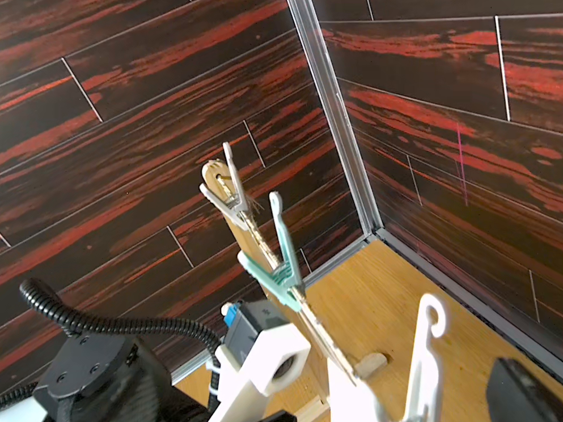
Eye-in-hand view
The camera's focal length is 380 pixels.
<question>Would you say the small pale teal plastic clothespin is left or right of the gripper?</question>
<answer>Left</answer>
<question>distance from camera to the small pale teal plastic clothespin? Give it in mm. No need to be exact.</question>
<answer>259 mm</answer>
